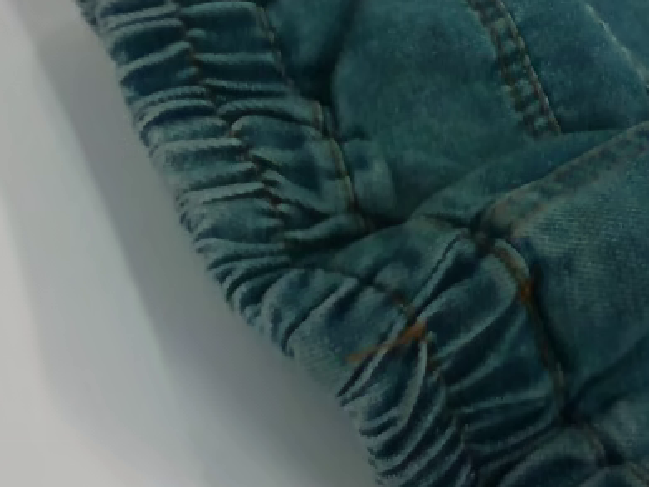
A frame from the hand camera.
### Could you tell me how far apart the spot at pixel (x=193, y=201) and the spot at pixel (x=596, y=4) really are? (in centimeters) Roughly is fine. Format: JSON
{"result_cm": 13}

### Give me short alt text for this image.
Close-up of gathered blue denim with orange-brown stitching on a pale surface.

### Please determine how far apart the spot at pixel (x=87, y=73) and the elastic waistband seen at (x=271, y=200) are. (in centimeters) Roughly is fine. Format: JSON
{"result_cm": 6}

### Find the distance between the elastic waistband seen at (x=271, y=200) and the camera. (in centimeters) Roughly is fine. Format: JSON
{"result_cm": 22}

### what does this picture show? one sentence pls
It's a close-up of a piece of blue denim clothing with a gathered edge, against a plain pale background.

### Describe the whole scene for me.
A blue denim garment fills the upper right of the view, with a gathered, elastic-looking edge running diagonally down the frame. Brownish-orange stitching shows along the seams, and there's a small orange patch of thread near the gathers. The lower left is a plain pale grey-white surface with soft shadows.

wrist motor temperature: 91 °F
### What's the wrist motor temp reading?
The wrist motor temperature reads 91 °F.

